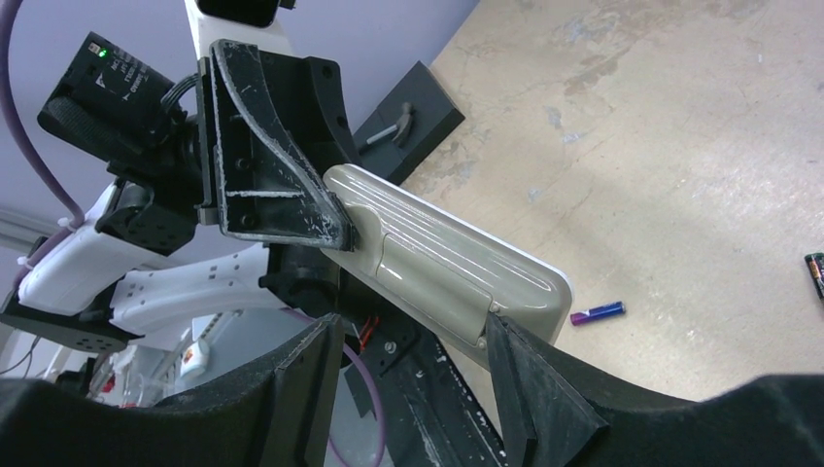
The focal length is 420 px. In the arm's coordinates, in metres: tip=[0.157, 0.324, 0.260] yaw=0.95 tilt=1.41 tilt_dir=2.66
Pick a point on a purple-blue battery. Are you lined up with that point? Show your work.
Purple-blue battery: pixel (591, 315)
Where the gripper would land if lowered vertically: (448, 327)
Offset right in the picture ≈ -0.018 m (as if seen from straight overhead; perspective puts the point's pixel right of the landing spot)
Offset up in the picture ≈ 0.072 m
Picture right, in the arm's axes = (cos(yaw), sin(yaw)) = (cos(0.95), sin(0.95)) = (0.582, 0.813)
Picture up, in the arm's axes = (-sin(yaw), cos(yaw)) = (-0.813, 0.582)
Move = offset right × picture right + offset up × picture up = -0.018 × (0.582, 0.813) + 0.072 × (-0.813, 0.582) = (-0.069, 0.027) m
Target = tip + move = (0.157, 0.324) + (-0.069, 0.027) = (0.088, 0.351) m
Length of the move = √((-0.069)² + 0.027²) = 0.074 m
Lined up (within 0.02 m)? 0.074 ≥ 0.02, so no
